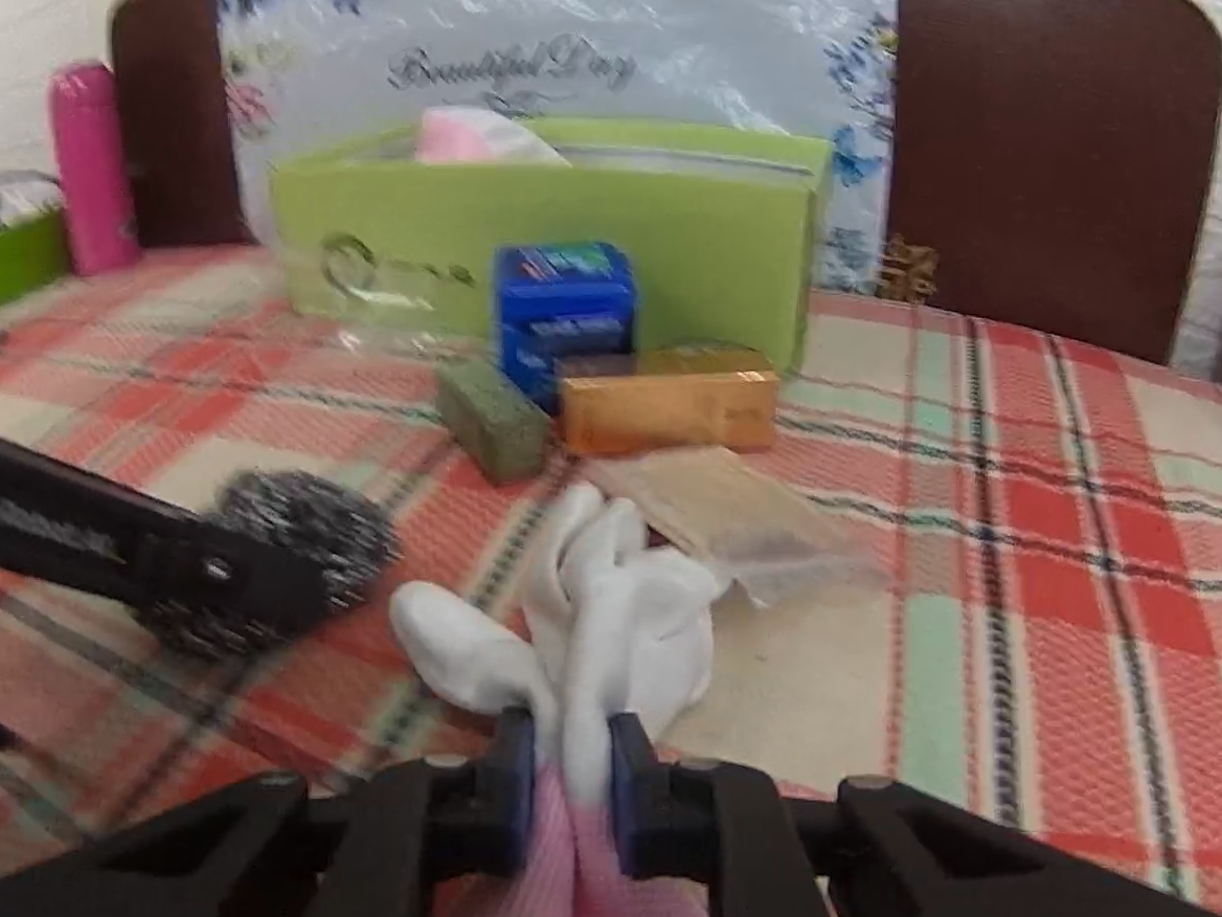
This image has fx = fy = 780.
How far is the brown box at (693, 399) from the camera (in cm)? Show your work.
Actual size ~ 8.1 cm
Endpoints: (561, 405), (776, 396)
Size in pixels = sqrt((776 - 561)**2 + (405 - 396)**2) = 215 px
Distance from the camera = focal length * actual size / size in pixels = 780 * 8.1 / 215 = 29.4 cm
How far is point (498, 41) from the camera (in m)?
0.423
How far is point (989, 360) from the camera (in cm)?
34.9
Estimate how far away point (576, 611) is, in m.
0.156
